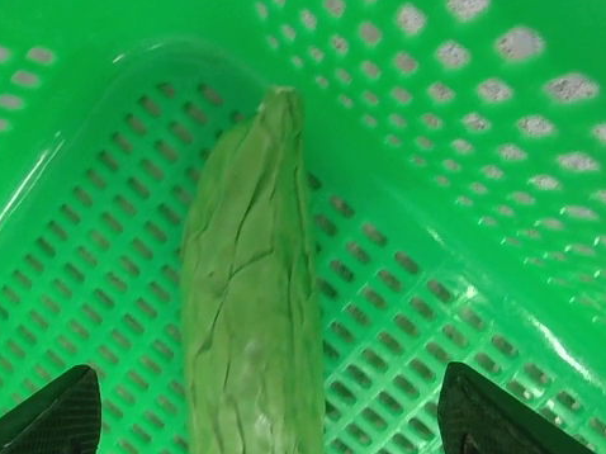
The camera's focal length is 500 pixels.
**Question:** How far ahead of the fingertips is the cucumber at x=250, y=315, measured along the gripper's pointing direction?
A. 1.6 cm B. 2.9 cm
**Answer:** A

